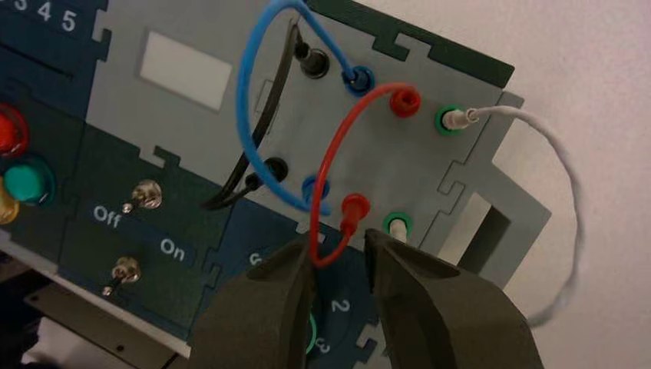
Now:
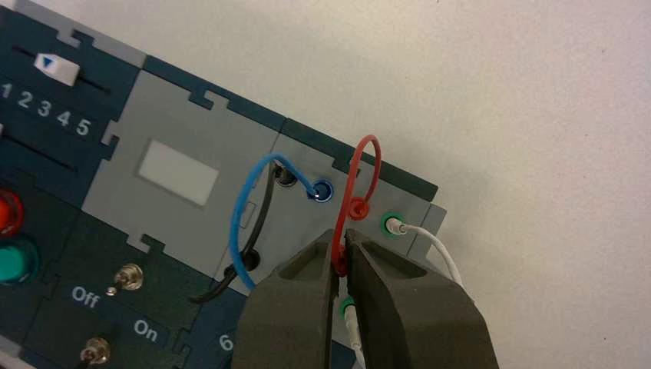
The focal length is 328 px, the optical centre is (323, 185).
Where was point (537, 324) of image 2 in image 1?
[612, 243]
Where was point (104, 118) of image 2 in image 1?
[90, 8]
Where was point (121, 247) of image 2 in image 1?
[134, 163]
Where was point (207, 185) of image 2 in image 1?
[220, 84]
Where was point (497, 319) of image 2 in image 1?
[562, 238]
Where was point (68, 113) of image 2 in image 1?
[49, 4]
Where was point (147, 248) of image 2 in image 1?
[161, 163]
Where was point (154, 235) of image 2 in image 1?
[167, 147]
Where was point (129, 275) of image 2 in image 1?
[146, 192]
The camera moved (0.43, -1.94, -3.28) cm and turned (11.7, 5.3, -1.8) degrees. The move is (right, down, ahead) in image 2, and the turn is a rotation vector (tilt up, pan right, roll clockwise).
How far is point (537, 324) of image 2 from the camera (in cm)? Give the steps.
Same point in image 1: (612, 243)
Lens distortion: small
Without the rotation = (612, 243) rotated by (-11.7, -5.3, 1.8) degrees = (574, 317)
Parallax in x = 574 - 537 = 37 px
Pixels from centre = 574 - 323 = 251 px
Depth = (focal length · move right - pixels from centre · move ahead) / parallax = (328 · 0.43 - 251 · (-3.28)) / 37 = (141.04 - (-823.28)) / 37 = 964.32 / 37 = 26.1 cm
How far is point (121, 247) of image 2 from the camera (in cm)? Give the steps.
Same point in image 1: (134, 163)
Lens distortion: small
Without the rotation = (134, 163) rotated by (-11.7, -5.3, 1.8) degrees = (90, 224)
Parallax in x = 90 - 121 = -31 px
Pixels from centre = 90 - 323 = -233 px
Depth = (focal length · move right - pixels from centre · move ahead) / parallax = (328 · 0.43 - (-233) · (-3.28)) / (-31) = (141.04 - 764.24) / (-31) = -623.2 / (-31) = 20.1 cm
